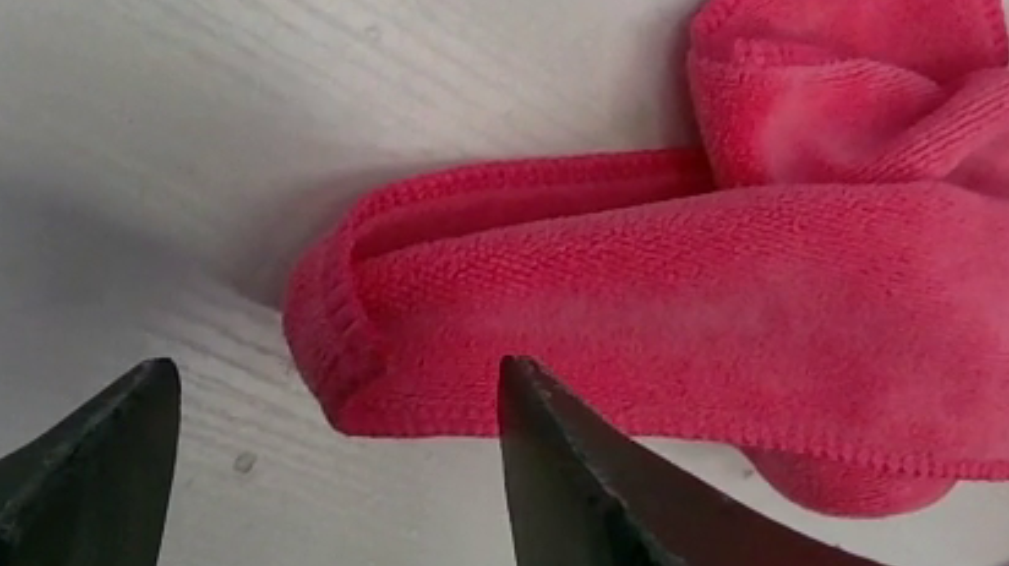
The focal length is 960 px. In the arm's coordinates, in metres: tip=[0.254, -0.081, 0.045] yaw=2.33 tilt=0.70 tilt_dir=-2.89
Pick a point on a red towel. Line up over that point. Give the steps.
Red towel: pixel (892, 292)
Going straight down, the gripper lands at: (340, 373)
Gap right in the picture ≈ 0.112 m
Gap up in the picture ≈ 0.002 m
Picture right, in the arm's axes = (cos(yaw), sin(yaw)) = (cos(2.33), sin(2.33)) = (-0.688, 0.725)
Picture up, in the arm's axes = (-sin(yaw), cos(yaw)) = (-0.725, -0.688)
Move = gap right * picture right + gap up * picture up = 0.112 * (-0.688, 0.725) + 0.002 * (-0.725, -0.688) = (-0.079, 0.080) m
New position = tip + move = (0.254, -0.081) + (-0.079, 0.080) = (0.175, -0.001) m
Distance to move = sqrt((-0.079)^2 + 0.080^2) = 0.112 m
Lined up already (within 0.02 m)? 0.112 >= 0.02, so no
